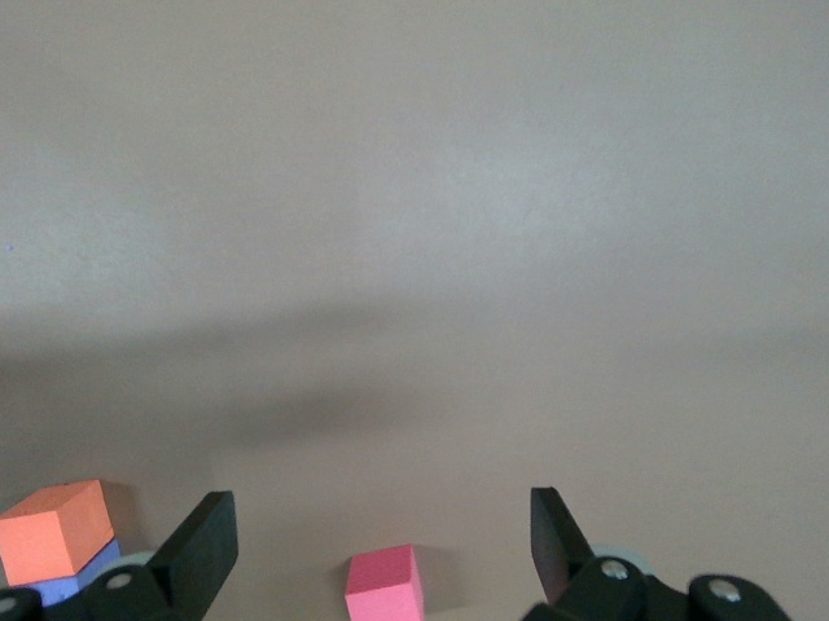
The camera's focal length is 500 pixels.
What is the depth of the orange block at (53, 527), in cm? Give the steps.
Real size ~ 8.6 cm
Edges: (45, 488), (63, 576)
Apparent size = sqrt((63 - 45)**2 + (576 - 488)**2) = 90 px
Distance from the camera = focal length * real size / apparent size = 500 * 8.6 / 90 = 47.8 cm
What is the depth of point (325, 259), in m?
0.46
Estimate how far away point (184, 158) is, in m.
0.45
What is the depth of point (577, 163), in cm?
44.7
